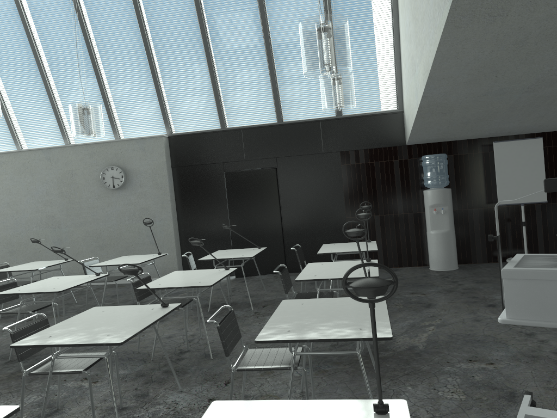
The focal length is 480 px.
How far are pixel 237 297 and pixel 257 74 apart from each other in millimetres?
3670

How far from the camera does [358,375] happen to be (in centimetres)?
361

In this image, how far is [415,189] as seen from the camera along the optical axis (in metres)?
7.79

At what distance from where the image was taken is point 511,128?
708cm

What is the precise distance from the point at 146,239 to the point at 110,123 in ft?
7.11

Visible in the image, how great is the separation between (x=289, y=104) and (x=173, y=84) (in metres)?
1.98

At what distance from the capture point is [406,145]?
7783 mm

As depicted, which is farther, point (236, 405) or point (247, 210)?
point (247, 210)

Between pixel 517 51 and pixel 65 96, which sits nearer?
pixel 517 51

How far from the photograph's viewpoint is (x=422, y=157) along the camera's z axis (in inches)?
293

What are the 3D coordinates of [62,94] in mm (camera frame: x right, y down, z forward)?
(-3794, -2004, 8485)

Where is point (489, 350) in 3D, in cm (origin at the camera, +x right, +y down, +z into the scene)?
(170, 114, 388)

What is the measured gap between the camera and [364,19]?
7.38 metres

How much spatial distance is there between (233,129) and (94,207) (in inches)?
111

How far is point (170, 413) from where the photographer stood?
3.23 meters

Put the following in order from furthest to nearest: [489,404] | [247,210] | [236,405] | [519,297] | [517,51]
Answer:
1. [247,210]
2. [517,51]
3. [489,404]
4. [519,297]
5. [236,405]

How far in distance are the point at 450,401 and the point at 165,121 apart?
6721 millimetres

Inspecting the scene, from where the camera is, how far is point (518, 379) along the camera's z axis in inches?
130

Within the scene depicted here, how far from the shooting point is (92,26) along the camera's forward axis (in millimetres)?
7964

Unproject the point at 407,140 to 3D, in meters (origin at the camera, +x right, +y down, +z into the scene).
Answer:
(2.02, -1.07, 7.55)

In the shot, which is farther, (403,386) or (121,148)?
(121,148)

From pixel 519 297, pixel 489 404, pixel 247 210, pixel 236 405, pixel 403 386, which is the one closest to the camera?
pixel 236 405

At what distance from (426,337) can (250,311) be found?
2217 millimetres
